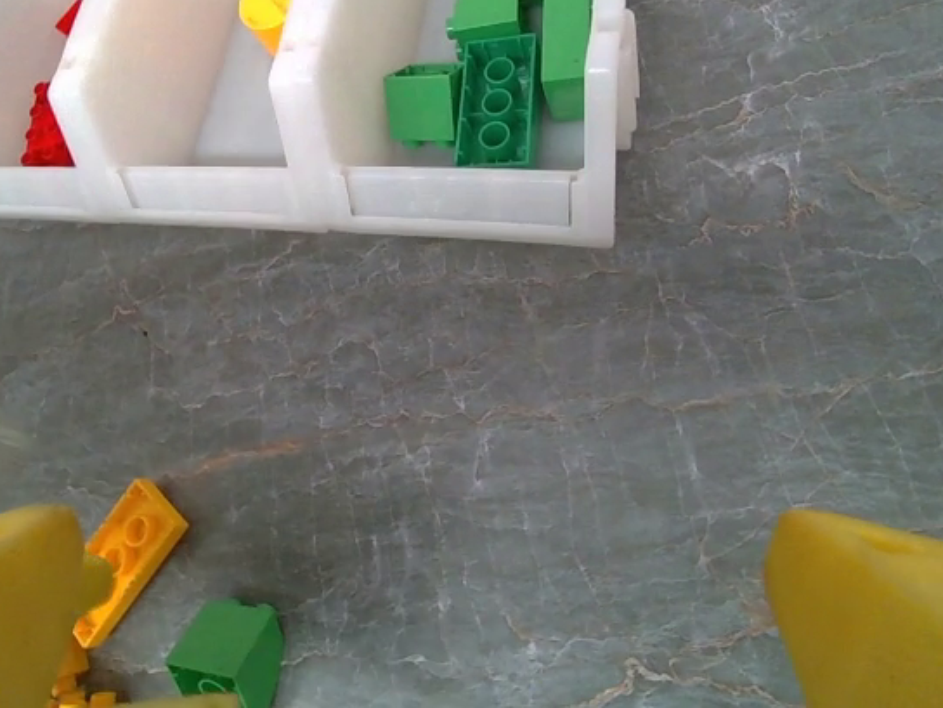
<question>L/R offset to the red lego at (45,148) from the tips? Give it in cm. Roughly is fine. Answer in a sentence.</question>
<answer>Measured left/right from the fingertips, the red lego at (45,148) sits 22 cm left.</answer>
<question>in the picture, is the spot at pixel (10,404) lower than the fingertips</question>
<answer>No.</answer>
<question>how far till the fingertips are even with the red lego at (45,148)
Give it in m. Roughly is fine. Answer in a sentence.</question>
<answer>The axial distance from the jaws to the red lego at (45,148) is 0.31 m.</answer>
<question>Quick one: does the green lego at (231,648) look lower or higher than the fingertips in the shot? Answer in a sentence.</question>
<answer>In the shot, the green lego at (231,648) appears lower than the fingertips.</answer>
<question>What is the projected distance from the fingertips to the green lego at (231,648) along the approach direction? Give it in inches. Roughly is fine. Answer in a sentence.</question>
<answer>Depth-wise, along the approach, the green lego at (231,648) lies in front of the fingers by 4 in.</answer>
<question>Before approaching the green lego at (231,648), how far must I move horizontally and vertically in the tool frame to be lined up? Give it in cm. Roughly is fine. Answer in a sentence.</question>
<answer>The alignment correction needed for the green lego at (231,648) in gripper coordinates is 7 cm left and 16 cm down.</answer>
